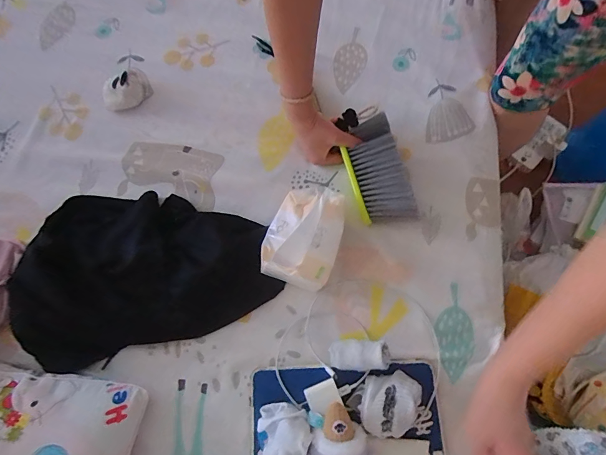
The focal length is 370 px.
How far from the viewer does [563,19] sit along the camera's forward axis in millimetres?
494

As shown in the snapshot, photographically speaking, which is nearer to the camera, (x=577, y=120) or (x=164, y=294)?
(x=164, y=294)

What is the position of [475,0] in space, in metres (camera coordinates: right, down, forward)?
(0.332, -0.433, 0.715)

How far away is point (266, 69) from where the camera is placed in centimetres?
69.3

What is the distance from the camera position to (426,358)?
1.640ft

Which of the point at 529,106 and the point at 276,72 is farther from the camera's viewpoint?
the point at 276,72

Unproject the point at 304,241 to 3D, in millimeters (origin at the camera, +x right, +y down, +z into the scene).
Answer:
(3, 21, 507)

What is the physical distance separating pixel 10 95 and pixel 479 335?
87.6cm

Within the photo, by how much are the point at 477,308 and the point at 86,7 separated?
901mm

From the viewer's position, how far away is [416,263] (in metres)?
0.554

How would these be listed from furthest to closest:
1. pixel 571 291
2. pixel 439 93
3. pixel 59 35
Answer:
1. pixel 59 35
2. pixel 439 93
3. pixel 571 291

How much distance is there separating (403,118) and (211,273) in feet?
1.380

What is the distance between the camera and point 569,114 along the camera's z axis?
98.9 centimetres

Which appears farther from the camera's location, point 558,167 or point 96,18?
point 558,167

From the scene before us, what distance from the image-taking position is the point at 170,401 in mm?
499

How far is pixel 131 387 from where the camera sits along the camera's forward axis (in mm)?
484

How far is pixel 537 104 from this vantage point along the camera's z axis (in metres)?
0.592

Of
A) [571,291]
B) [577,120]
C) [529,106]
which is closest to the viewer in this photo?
[571,291]

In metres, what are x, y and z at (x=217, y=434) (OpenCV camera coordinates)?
(-0.116, 0.282, 0.489)

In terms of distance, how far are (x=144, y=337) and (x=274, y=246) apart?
0.732 ft

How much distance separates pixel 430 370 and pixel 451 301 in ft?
0.350

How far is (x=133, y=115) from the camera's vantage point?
65.9cm

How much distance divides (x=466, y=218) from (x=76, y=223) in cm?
61.1
